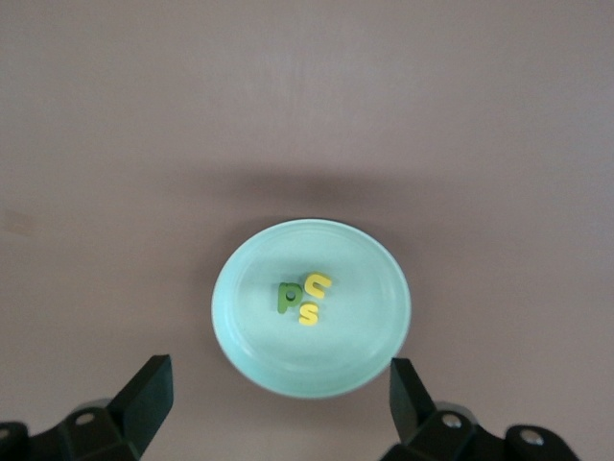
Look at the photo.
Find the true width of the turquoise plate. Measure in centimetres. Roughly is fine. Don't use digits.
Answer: Twenty centimetres.
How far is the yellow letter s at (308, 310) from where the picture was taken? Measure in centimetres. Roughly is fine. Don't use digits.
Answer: Thirty-nine centimetres.
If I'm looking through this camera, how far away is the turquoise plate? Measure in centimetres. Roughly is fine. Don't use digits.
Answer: Thirty-nine centimetres.
